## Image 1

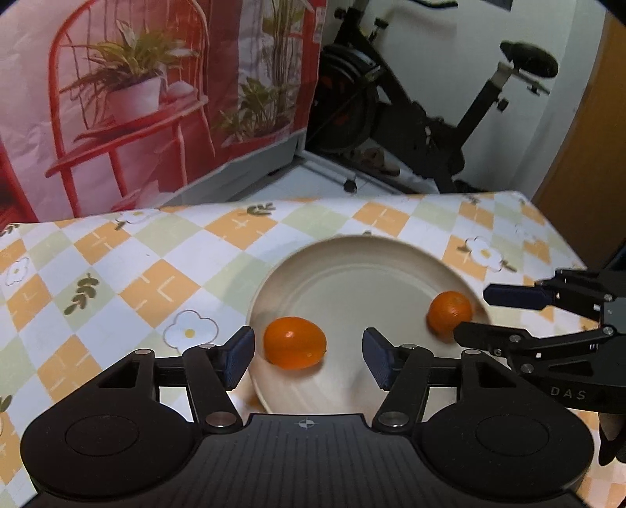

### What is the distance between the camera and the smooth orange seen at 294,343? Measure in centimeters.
17.6 cm.

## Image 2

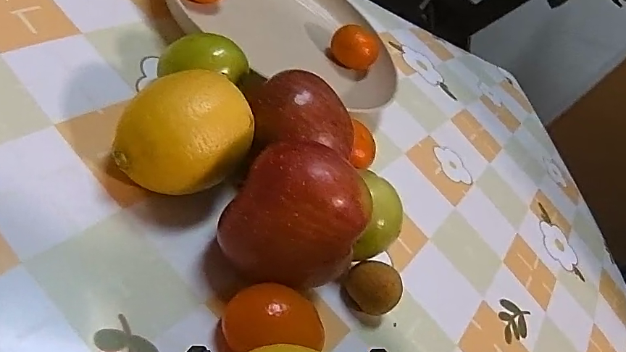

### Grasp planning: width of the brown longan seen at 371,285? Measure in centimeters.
3.0 cm.

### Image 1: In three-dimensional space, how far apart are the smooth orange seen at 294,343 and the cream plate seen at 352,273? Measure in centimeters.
9.6 cm.

